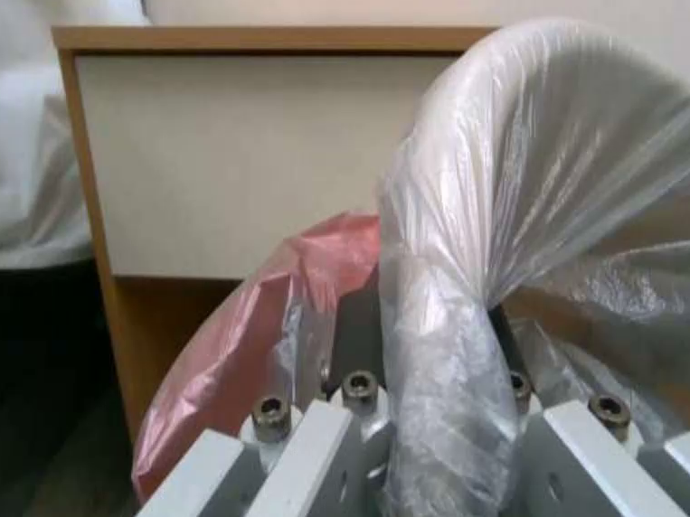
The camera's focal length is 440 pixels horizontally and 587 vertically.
Input: Is the spot at column 675, row 13 set back farther from the camera than the spot at column 338, row 173? Format: JSON
Output: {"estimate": true}
Input: quick q: the spot at column 100, row 76 under 70 cm from the cam? Format: JSON
Output: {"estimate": true}
Input: How far is the spot at column 322, row 46 from the spot at column 181, row 127 in centimetres? Format: JSON
Output: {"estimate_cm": 12.9}
Input: Which is nearer to the camera, would you say: the spot at column 322, row 46 or the spot at column 239, row 269? Format: JSON
Output: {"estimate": "spot at column 322, row 46"}
